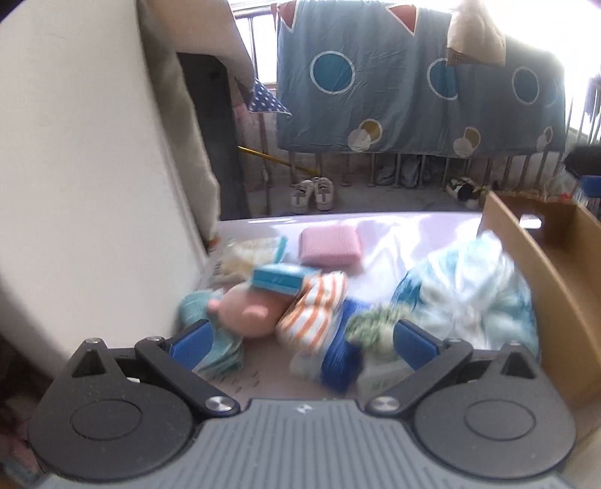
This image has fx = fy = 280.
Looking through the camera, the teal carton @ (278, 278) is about 358mm away.
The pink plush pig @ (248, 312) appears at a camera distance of 335mm.
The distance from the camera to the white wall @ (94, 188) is 230mm.
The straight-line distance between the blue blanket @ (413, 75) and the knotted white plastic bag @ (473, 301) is 1274mm.
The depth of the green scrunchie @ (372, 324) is 303mm.
